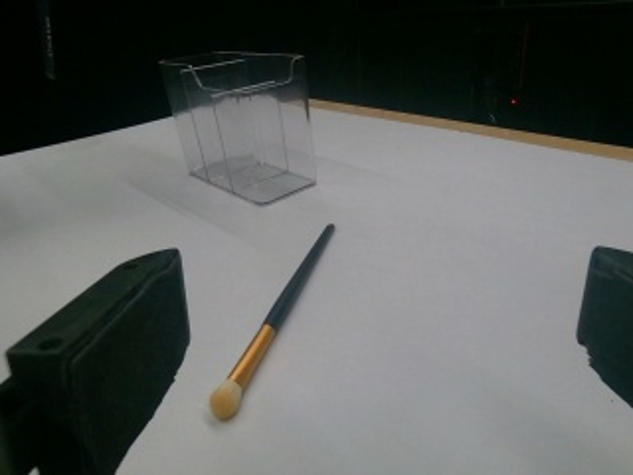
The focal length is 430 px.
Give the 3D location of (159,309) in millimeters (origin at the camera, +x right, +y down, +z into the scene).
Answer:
(-27, 12, 75)

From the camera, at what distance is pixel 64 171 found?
459 mm

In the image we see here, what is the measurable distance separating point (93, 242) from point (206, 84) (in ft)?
0.502

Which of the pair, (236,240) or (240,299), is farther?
(236,240)

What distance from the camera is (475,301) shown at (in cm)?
21.1

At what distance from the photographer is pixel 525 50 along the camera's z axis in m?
1.705

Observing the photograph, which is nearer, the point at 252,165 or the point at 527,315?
the point at 527,315

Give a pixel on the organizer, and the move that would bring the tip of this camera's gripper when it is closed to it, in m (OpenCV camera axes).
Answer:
(242,123), offset (-0.068, -0.087, 0.196)

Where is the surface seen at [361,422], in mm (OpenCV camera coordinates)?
(17, 69, 159)

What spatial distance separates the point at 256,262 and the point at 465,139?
0.919 feet

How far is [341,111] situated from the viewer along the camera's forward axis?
599mm

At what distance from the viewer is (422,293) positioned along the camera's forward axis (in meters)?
0.221

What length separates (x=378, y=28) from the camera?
137.1 cm

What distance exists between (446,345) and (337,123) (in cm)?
39.1

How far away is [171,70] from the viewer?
1.176 ft

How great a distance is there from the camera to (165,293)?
0.077 m

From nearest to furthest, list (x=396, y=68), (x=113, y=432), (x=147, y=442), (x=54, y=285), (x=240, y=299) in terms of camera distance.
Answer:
(x=113, y=432) → (x=147, y=442) → (x=240, y=299) → (x=54, y=285) → (x=396, y=68)

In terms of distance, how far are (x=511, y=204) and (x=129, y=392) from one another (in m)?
0.289
